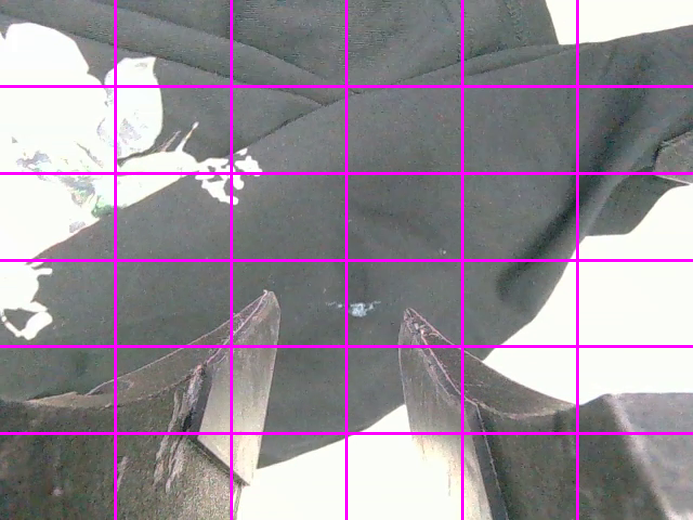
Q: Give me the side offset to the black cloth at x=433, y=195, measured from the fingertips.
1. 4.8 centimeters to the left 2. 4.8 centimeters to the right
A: 2
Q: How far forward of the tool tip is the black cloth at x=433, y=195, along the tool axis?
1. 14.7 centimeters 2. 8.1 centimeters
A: 2
